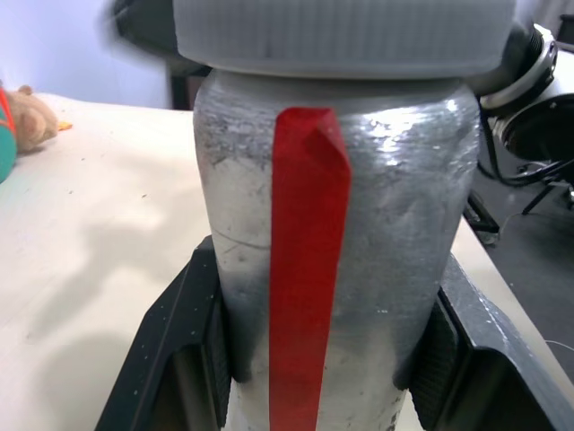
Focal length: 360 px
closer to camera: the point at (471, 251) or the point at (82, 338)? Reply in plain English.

Closer: the point at (82, 338)

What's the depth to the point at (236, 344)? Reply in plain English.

Looks like 6.9 centimeters.

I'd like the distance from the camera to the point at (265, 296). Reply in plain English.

About 5.9 centimeters.

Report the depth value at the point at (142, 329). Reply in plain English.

Close to 6.1 centimeters.

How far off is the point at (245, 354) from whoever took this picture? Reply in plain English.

Roughly 6.7 centimeters.

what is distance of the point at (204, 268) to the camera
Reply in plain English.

Approximately 7.0 centimeters.

